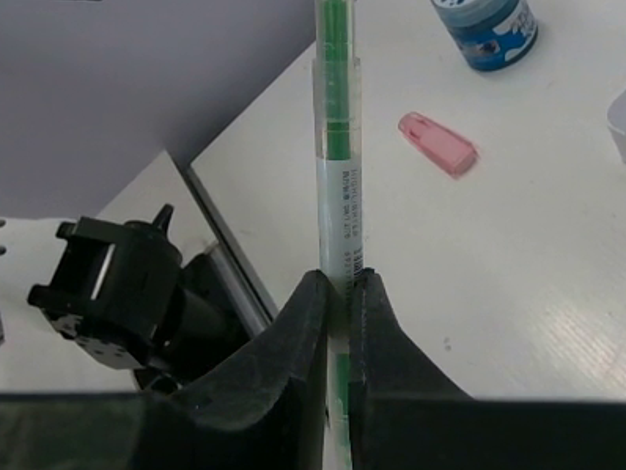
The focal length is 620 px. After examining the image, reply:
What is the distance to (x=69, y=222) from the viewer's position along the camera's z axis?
0.420 metres

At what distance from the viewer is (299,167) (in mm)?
571

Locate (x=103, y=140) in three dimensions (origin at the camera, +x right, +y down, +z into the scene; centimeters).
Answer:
(-22.7, -10.3, 68.7)

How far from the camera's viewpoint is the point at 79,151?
0.684 metres

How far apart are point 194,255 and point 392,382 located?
1.697 ft

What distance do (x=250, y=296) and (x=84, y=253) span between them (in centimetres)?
15.0

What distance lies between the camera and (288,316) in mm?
113

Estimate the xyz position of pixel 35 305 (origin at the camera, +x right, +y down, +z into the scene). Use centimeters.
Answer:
(-16.9, 4.3, 39.5)

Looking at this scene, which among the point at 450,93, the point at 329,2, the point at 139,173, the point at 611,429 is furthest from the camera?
the point at 139,173

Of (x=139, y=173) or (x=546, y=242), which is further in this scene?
(x=139, y=173)

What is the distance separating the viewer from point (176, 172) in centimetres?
68.0

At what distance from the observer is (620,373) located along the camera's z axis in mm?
318

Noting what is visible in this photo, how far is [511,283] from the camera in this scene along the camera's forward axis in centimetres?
38.3

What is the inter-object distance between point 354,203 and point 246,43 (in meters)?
0.598

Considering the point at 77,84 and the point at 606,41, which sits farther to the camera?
the point at 77,84

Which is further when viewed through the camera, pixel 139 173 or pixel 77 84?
pixel 139 173

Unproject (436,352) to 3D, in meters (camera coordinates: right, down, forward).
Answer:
(0.079, 0.075, 0.392)

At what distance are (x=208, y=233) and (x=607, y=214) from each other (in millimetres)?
358

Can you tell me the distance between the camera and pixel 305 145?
0.582 meters

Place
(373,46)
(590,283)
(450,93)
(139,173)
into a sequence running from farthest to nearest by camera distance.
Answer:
(139,173) → (373,46) → (450,93) → (590,283)

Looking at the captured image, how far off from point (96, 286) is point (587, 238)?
0.307m

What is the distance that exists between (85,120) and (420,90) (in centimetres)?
36.2

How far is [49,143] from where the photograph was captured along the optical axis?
0.667 m
